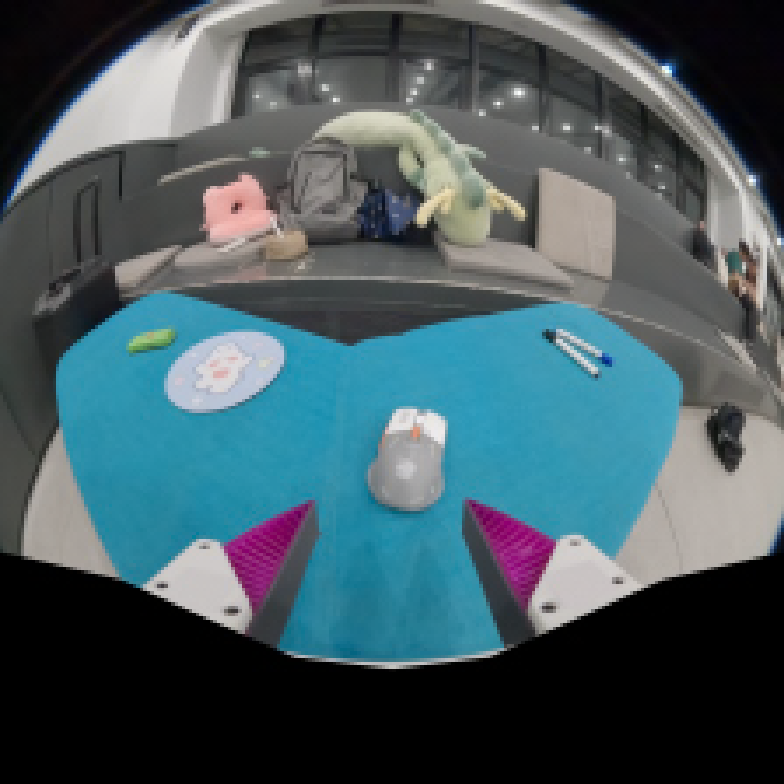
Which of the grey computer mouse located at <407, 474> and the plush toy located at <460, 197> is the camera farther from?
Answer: The plush toy
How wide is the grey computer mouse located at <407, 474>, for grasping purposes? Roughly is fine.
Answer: ~55 mm
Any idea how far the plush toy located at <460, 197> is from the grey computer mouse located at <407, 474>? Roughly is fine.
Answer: ~922 mm
